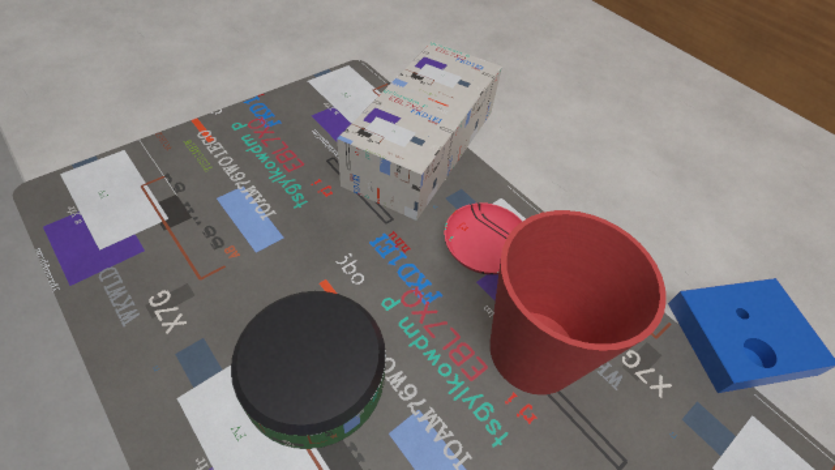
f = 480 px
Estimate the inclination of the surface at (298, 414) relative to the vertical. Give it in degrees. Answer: Around 90°
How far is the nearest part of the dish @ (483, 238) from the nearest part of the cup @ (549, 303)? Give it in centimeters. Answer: Around 2.4 cm
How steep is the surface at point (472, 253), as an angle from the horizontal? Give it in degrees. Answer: Around 0°
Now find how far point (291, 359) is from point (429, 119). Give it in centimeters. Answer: Around 20.5 cm
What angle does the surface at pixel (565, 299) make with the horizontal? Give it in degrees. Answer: Around 82°
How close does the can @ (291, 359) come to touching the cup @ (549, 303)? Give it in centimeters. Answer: Around 6.5 cm
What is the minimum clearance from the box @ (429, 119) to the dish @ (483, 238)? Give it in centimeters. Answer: Around 2.4 cm
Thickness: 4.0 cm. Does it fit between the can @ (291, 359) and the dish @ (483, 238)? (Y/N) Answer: Y
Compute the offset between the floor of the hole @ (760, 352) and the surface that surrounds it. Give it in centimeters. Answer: Around 1.4 cm
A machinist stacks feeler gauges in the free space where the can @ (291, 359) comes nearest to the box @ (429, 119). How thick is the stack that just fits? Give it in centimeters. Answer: Around 9.8 cm
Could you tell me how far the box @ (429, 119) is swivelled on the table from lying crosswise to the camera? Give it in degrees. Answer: Around 62°
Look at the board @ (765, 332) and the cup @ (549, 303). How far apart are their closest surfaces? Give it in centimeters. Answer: Around 7.7 cm
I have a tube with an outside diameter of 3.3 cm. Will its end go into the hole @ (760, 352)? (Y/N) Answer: N
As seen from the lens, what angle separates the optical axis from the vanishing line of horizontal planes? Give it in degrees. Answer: Around 52°
